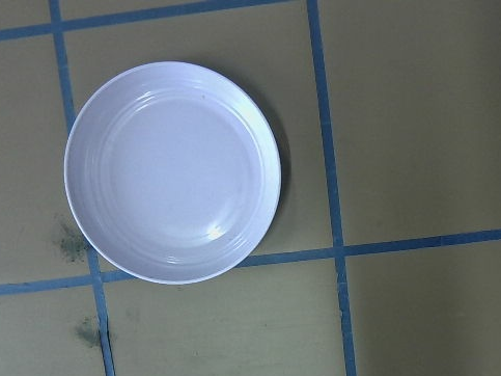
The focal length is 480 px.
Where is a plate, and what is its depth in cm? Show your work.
Position in the image: (172, 158)
Edges: (172, 61), (172, 283)
Apparent size = 283 - 61 = 222 px
True size ≈ 20.0 cm
Distance = focal length · true size / apparent size = 480 · 20.0 / 222 = 43.2 cm
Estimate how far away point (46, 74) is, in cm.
45.7
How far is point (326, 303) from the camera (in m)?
0.469
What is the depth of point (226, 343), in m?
0.477
